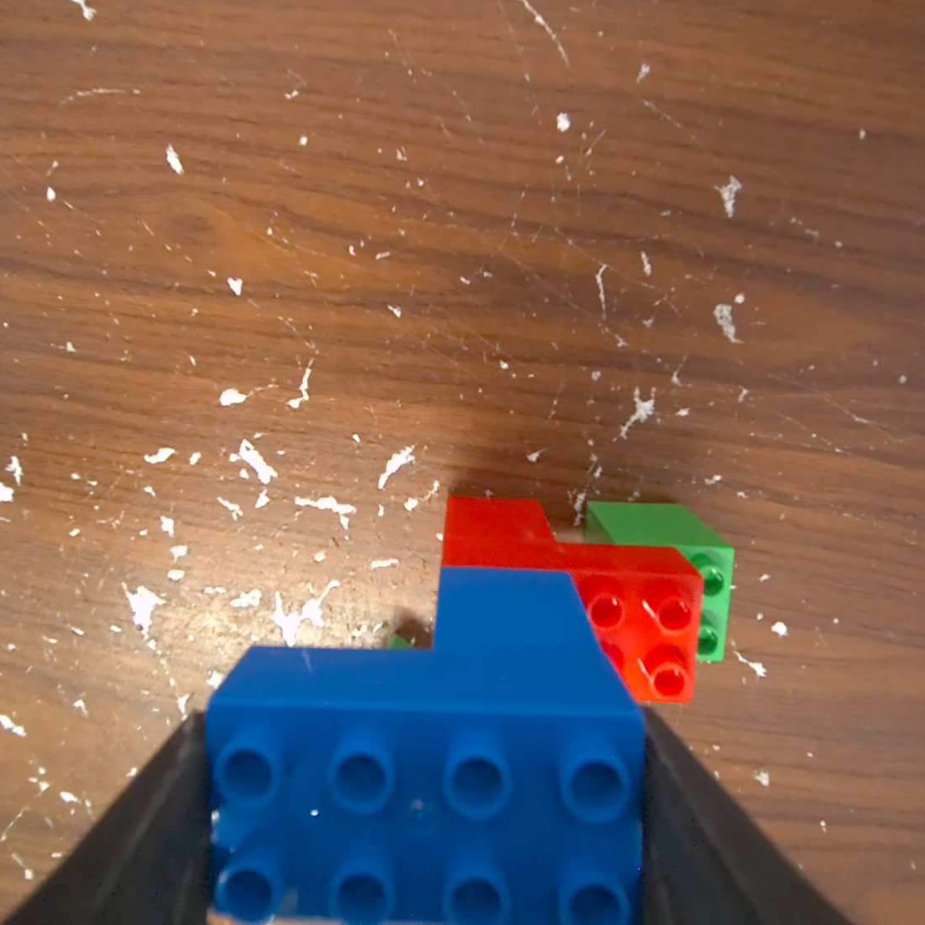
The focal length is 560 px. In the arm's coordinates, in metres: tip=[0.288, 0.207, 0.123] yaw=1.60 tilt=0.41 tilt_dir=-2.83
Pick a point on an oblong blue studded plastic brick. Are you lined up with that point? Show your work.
Oblong blue studded plastic brick: at (362, 755)
Going straight down, the gripper lands at: (408, 749)
Gap right in the image ≈ -0.005 m
Gap up in the image ≈ 0.009 m
Image right, in the arm's axes = (cos(yaw), sin(yaw)) = (cos(1.60), sin(1.60)) = (-0.029, 1.000)
Image up, in the arm's axes = (-sin(yaw), cos(yaw)) = (-1.000, -0.029)
Move = gap right · image right + gap up · image up = -0.005 · (-0.029, 1.000) + 0.009 · (-1.000, -0.029) = (-0.009, -0.005) m
New position = tip + move = (0.288, 0.207) + (-0.009, -0.005) = (0.279, 0.202) m
Distance to move = √((-0.009)² + (-0.005)²) = 0.010 m
Lined up (within 0.02 m)? 0.010 < 0.02, so yes
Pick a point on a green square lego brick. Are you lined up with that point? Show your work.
Green square lego brick: at (619, 523)
Going straight down, the gripper lands at: (408, 749)
Gap right in the image ≈ 0.056 m
Gap up in the image ≈ 0.017 m
Image right, in the arm's axes = (cos(yaw), sin(yaw)) = (cos(1.60), sin(1.60)) = (-0.029, 1.000)
Image up, in the arm's axes = (-sin(yaw), cos(yaw)) = (-1.000, -0.029)
Move = gap right · image right + gap up · image up = 0.056 · (-0.029, 1.000) + 0.017 · (-1.000, -0.029) = (-0.019, 0.056) m
New position = tip + move = (0.288, 0.207) + (-0.019, 0.056) = (0.269, 0.263) m
Distance to move = √((-0.019)² + 0.056²) = 0.059 m
Lined up (within 0.02 m)? 0.059 ≥ 0.02, so no
